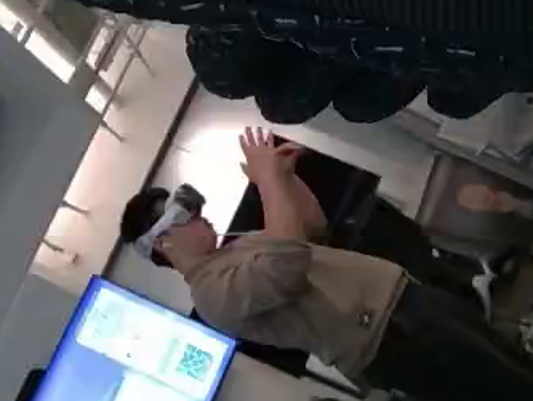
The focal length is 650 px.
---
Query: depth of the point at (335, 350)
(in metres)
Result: 1.4
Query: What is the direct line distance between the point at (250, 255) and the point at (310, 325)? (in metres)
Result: 0.2
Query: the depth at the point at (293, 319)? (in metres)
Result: 1.4
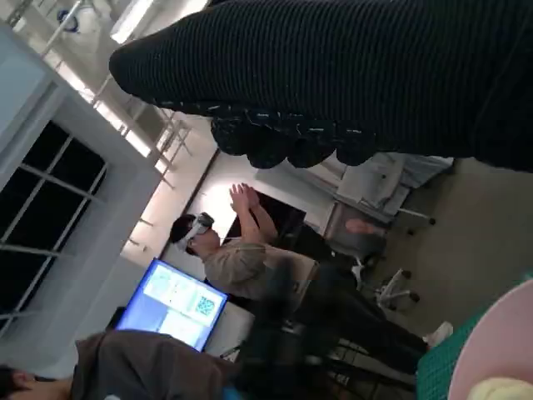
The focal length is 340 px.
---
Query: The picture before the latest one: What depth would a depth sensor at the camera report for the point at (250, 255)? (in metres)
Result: 1.3
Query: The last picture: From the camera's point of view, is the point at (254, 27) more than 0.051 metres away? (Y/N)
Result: Y
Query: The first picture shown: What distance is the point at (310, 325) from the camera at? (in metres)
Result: 1.4
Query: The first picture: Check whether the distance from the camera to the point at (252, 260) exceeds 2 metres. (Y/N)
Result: N
